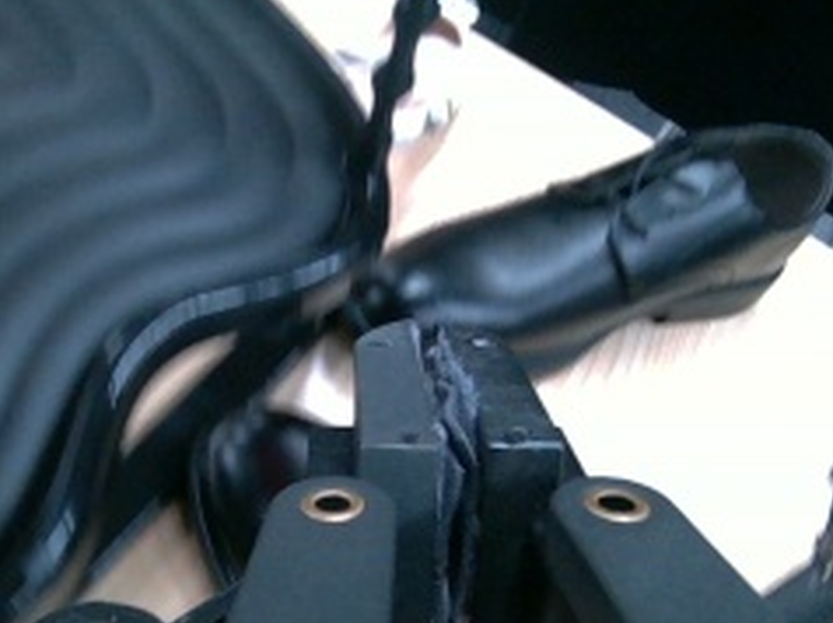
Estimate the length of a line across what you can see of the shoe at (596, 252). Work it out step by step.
Actual span ≈ 7.4 cm
Edge pixels: (574, 184), (621, 324)
Span in the image = sqrt((621 - 574)^2 + (324 - 184)^2) = 148 px
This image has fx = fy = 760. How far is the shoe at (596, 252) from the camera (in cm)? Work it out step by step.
Distance from the camera = focal length * actual span / span in the image = 760 * 7.4 / 148 = 38.0 cm
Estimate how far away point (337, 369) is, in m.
0.385
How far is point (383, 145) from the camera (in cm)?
30.9
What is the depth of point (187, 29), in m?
0.315
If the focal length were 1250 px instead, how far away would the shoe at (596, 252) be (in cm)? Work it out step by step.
Distance from the camera = focal length * actual span / span in the image = 1250 * 7.4 / 148 = 62.5 cm
